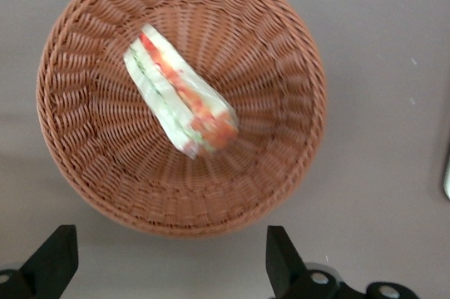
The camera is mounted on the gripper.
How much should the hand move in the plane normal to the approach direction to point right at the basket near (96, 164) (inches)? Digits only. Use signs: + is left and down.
(4.1, 1.1)
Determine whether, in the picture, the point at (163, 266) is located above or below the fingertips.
below
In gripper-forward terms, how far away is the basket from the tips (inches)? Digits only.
8.3
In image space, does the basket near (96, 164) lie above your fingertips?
yes
